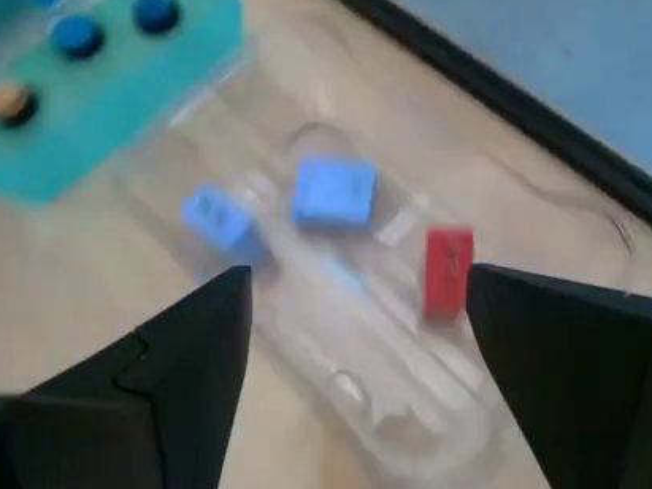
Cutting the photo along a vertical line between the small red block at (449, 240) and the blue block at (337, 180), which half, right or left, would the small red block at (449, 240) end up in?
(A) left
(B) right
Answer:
B
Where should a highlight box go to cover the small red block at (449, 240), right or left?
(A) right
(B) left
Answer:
A
